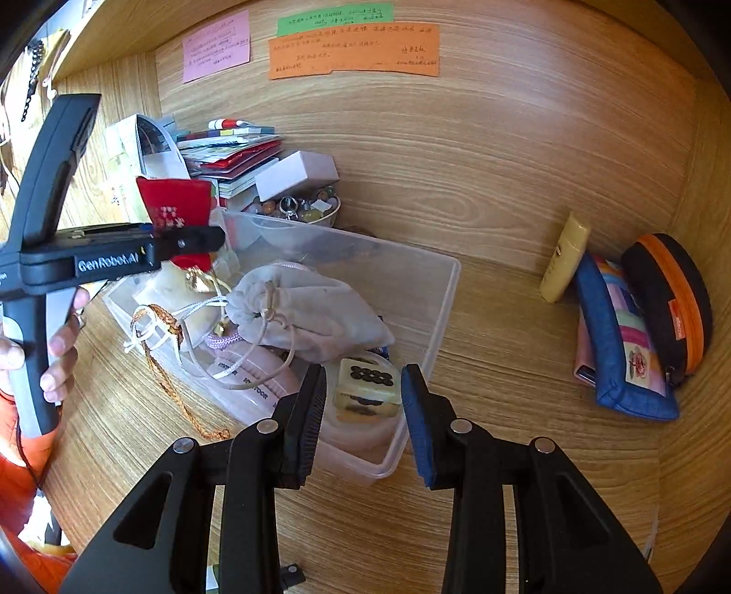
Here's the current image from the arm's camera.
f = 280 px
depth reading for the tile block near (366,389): 14.4 cm
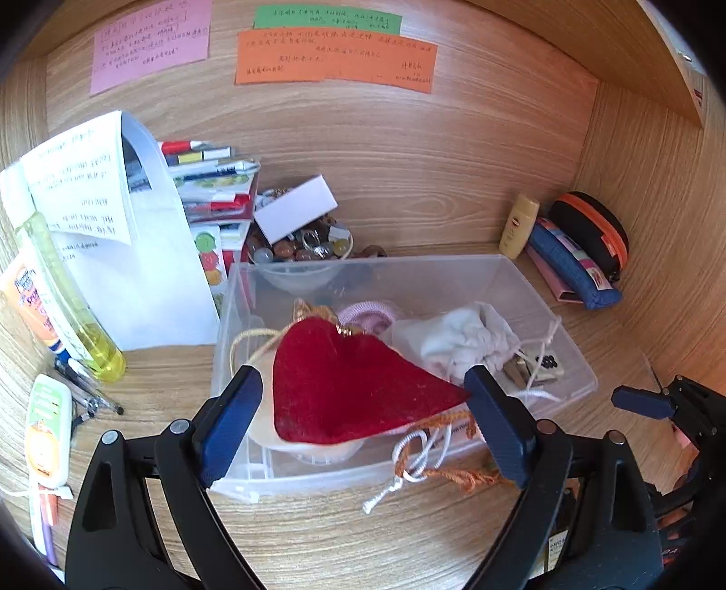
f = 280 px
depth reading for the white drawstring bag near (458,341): 15.6 cm
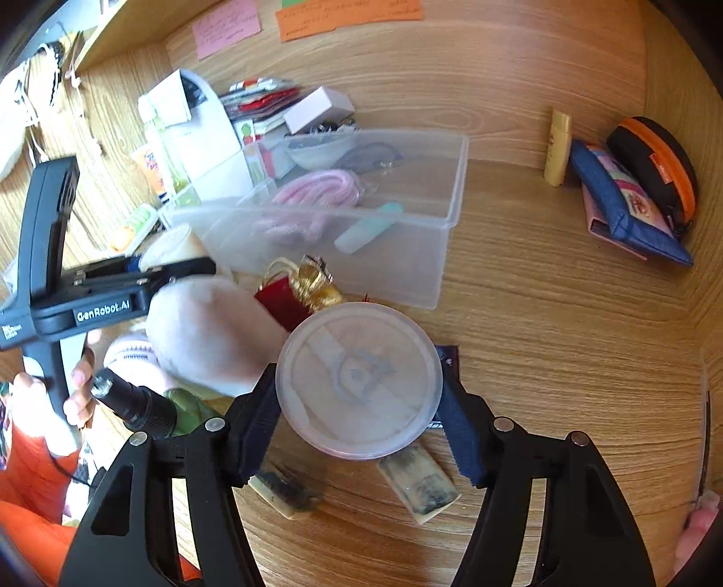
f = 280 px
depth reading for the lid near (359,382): 9.8 cm
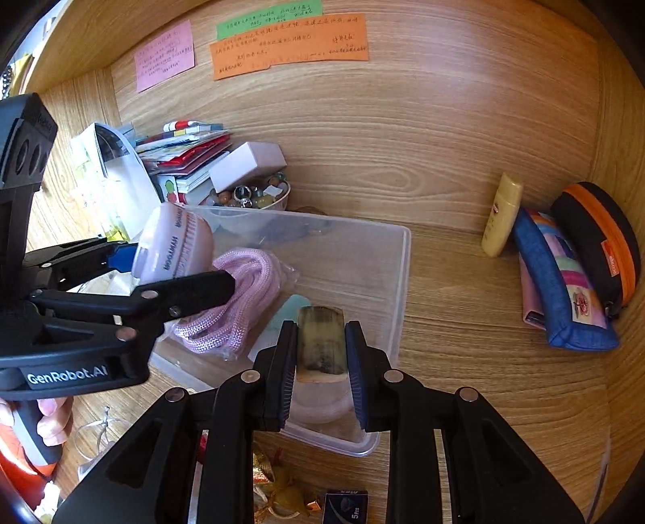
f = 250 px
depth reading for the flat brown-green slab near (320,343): 11.0 cm
